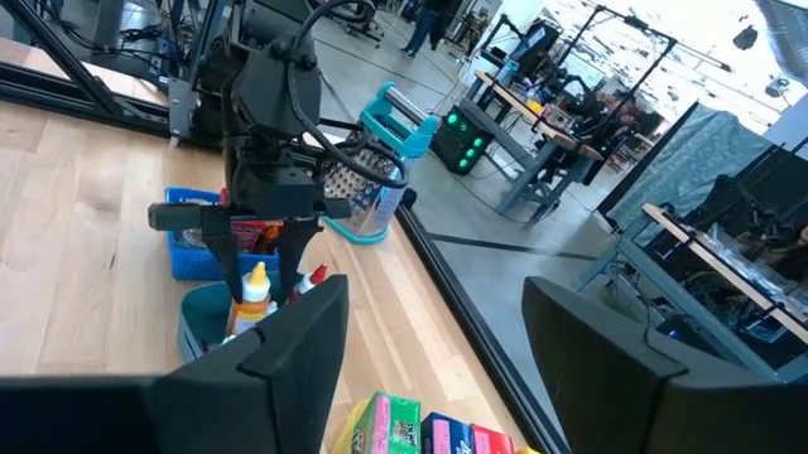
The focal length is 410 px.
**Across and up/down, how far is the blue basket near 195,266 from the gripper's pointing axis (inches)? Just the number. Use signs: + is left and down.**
[9.7, 5.9]

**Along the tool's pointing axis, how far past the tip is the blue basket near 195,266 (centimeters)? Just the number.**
32.1

